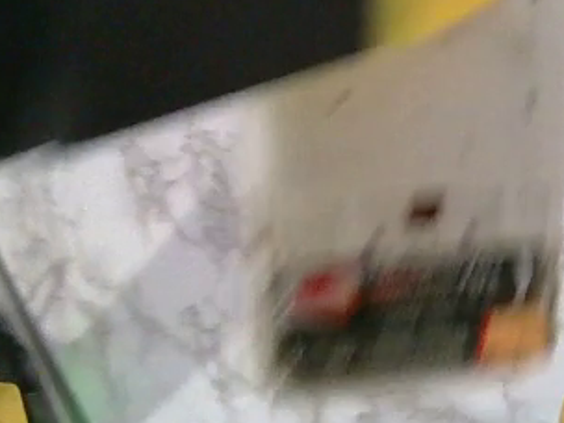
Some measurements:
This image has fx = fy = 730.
Check whether the point at (x=229, y=245) lies at a greater depth than the point at (x=542, y=262). -> yep
Tell me how far into the scene the point at (x=4, y=327) sits, measured from the camera. [centimetres] Reply in plain English. -> I'd estimate 44.9 cm.
distance from camera to the point at (x=153, y=216) in centimetres? Reply in plain English. -> Roughly 39.5 cm from the viewpoint.
The point at (x=286, y=19) and the point at (x=292, y=290): how much farther off is the second one in centimetres? Reply in plain English. -> The point at (x=292, y=290) is 3.6 cm farther back.
How far does the point at (x=479, y=58) lie from the point of view of this shot in centimetres? Reply in plain English. -> Depth: 10.3 cm.
